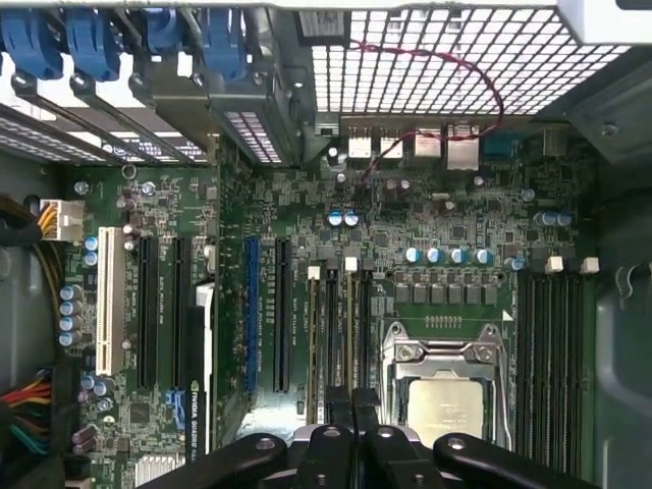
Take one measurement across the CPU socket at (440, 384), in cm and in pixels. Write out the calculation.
Physical size ≈ 7.3 cm
Edge pixels: (381, 383), (505, 386)
Size in the image = √((505 - 381)² + (386 - 383)²) = 124 px
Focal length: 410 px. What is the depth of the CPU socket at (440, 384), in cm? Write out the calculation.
Depth = focal length · physical size / size in the image = 410 · 7.3 / 124 = 24.1 cm
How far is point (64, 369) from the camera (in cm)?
22.9
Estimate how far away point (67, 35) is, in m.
0.121
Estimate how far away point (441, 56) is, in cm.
13.3
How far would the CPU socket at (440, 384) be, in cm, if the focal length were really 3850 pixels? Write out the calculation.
Depth = focal length · physical size / size in the image = 3850 · 7.3 / 124 = 226.7 cm
